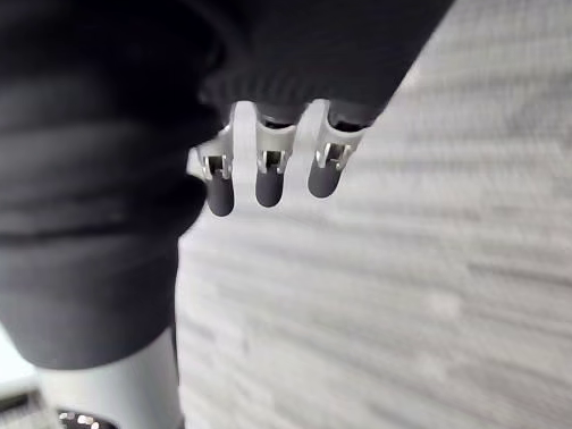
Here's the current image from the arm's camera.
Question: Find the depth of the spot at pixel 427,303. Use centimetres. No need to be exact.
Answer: approximately 59 cm

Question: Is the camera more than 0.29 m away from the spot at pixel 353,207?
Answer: yes

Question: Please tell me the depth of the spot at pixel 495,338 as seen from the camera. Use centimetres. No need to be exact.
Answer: approximately 52 cm

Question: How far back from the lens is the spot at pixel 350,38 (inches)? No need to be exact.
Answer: approximately 3 in

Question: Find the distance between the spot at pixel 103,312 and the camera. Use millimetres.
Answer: approximately 52 mm

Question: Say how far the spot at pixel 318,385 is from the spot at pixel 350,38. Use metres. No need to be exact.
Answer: approximately 0.75 m

